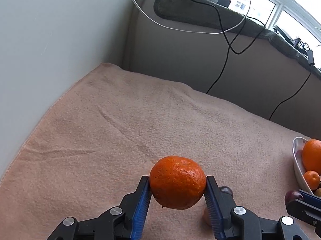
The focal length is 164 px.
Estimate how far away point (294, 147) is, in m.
0.259
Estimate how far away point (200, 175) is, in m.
0.108
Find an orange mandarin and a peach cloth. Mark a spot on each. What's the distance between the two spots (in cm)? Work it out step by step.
Orange mandarin: at (178, 186), depth: about 9.8 cm
Peach cloth: at (117, 132), depth: about 19.2 cm
Offset across the image: about 8.3 cm
Depth offset = 19.2 - 9.8 = 9.4 cm
Total distance = sqrt(offset across the image^2 + depth offset^2) = sqrt(8.3^2 + 9.4^2) = 12.5 cm
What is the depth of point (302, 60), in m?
0.347
